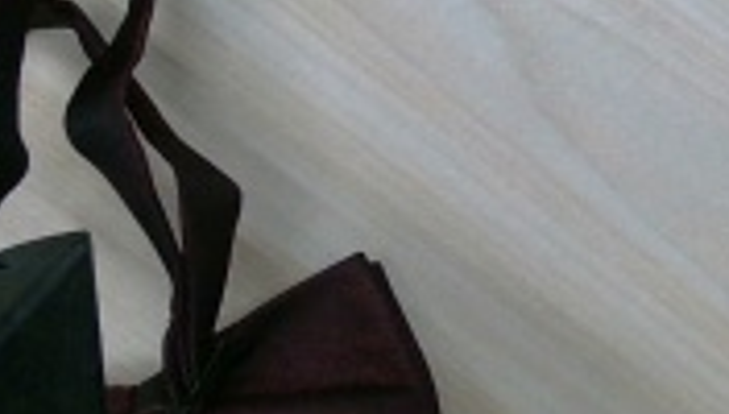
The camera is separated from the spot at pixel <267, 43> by 18 centimetres.
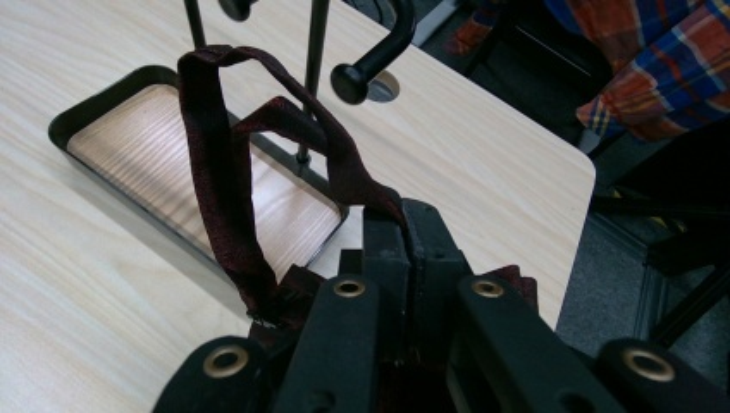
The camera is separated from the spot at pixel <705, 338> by 108 centimetres.
